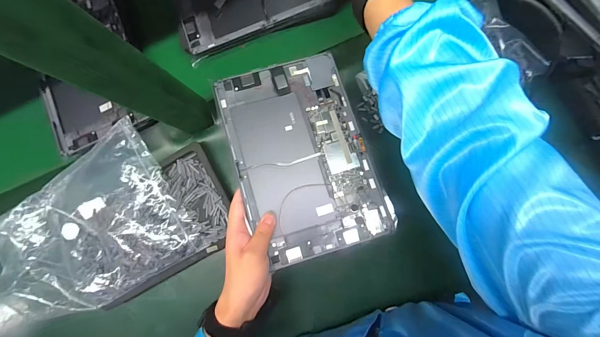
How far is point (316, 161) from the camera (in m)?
0.378
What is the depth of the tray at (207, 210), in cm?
42.9
